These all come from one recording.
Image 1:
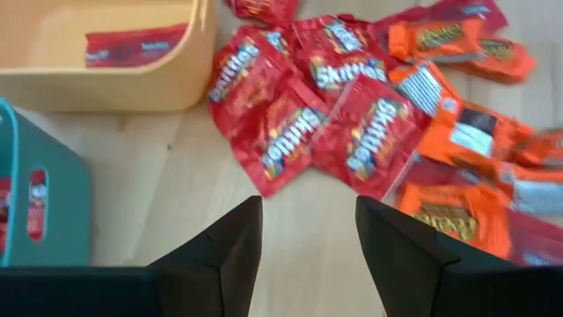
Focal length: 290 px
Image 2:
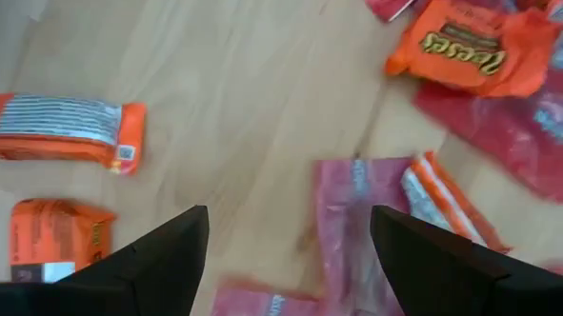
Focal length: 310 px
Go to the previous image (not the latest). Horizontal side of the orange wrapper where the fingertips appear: left
